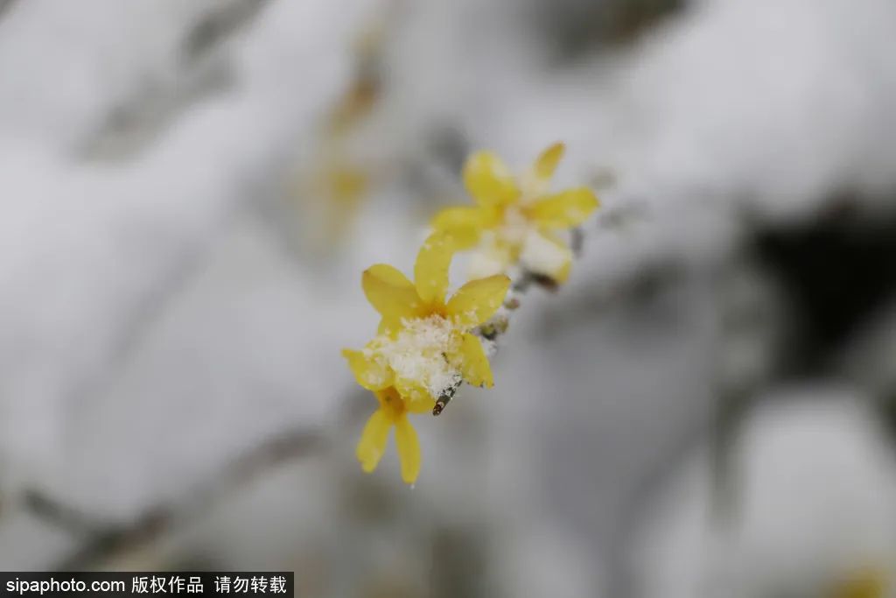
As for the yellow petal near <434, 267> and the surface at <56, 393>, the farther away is the surface at <56, 393>.
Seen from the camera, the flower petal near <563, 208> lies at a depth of 11.4 cm.
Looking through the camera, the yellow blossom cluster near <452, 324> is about 9.8 cm away.
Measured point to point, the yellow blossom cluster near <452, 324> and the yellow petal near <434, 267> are 0.8 cm apart.
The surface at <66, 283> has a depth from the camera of 15.2 cm.
